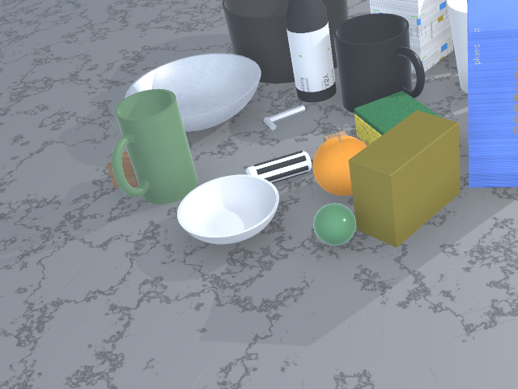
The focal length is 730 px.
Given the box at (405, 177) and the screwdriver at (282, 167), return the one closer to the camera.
the box
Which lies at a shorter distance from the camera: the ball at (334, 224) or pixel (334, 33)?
the ball at (334, 224)
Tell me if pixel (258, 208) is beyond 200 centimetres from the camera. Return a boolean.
false
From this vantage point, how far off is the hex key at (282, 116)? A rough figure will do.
89 centimetres
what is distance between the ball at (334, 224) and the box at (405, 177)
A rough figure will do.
8 centimetres
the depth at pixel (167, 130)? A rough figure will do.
75 centimetres
